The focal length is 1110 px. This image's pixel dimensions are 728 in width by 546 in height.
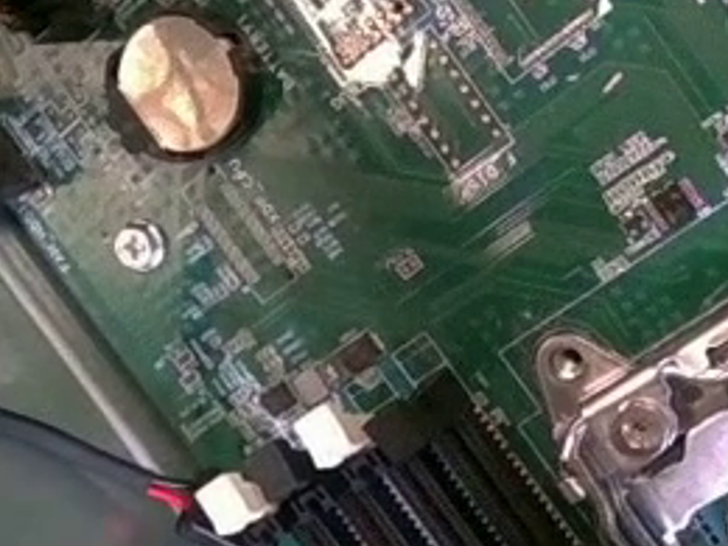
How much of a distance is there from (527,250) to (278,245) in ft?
0.13

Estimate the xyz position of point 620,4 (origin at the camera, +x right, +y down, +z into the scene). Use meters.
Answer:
(0.034, -0.036, 0.145)

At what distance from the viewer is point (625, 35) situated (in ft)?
0.48

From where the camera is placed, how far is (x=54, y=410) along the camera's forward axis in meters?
0.17

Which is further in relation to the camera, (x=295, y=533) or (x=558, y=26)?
(x=295, y=533)

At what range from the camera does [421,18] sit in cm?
15.5

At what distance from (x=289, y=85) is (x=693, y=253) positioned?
2.50 inches

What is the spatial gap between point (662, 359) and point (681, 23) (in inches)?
1.79

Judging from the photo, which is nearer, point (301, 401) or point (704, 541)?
point (704, 541)

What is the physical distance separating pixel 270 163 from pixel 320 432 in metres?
0.04

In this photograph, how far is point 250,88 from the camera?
162 mm

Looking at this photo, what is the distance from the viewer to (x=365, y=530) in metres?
0.17

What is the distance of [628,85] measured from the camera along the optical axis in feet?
0.48

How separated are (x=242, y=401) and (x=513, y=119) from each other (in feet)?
0.21

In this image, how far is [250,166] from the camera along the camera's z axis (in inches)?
6.70

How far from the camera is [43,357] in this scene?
17.9 cm

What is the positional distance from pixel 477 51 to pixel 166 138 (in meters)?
0.05

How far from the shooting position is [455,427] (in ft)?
0.53

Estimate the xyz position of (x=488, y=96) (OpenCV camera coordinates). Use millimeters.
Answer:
(18, -25, 154)

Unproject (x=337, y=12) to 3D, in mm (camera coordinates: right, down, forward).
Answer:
(-3, -37, 160)

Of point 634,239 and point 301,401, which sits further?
point 301,401
